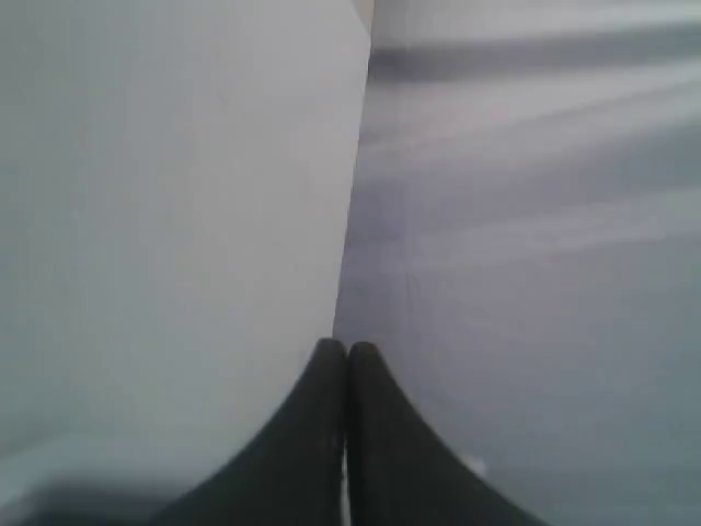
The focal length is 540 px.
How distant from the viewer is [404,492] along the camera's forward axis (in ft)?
0.216

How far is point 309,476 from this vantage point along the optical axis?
6.9cm

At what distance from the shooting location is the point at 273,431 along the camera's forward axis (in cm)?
8.1

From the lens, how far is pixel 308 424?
8.2 centimetres

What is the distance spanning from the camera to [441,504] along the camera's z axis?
0.063 m

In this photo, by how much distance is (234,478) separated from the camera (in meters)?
0.068

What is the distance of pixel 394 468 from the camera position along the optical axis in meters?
0.072

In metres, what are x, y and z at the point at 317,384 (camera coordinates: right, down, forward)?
(-0.006, 0.025, 0.095)

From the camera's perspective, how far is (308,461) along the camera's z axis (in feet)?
0.237

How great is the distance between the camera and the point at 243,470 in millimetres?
70

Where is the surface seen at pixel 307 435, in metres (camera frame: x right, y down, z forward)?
(-0.006, 0.029, 0.079)
